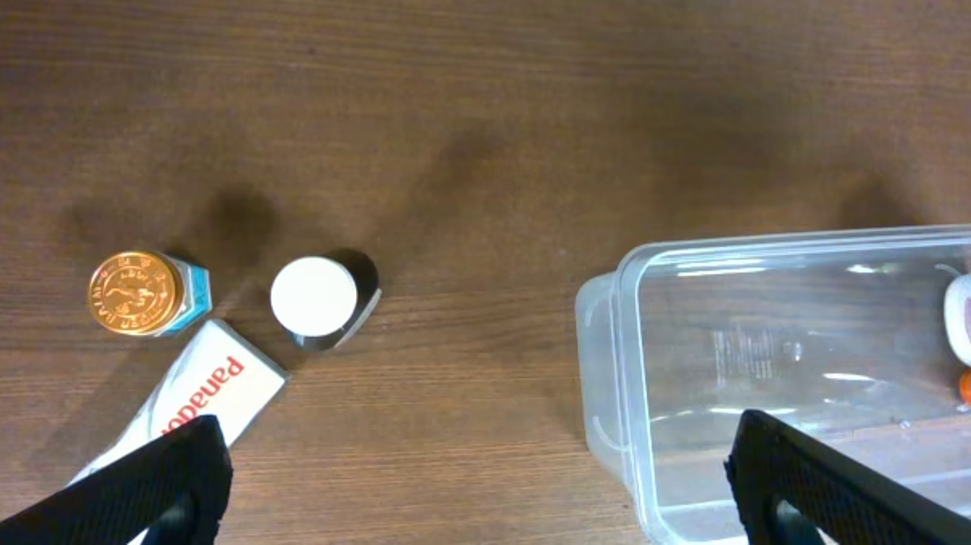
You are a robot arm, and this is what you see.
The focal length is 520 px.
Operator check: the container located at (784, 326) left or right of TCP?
Right
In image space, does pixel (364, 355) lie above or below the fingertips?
Above
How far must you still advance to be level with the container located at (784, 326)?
Around 216 mm
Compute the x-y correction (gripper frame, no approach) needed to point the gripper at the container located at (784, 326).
Right 197 mm; down 119 mm
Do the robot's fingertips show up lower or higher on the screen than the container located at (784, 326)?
Lower
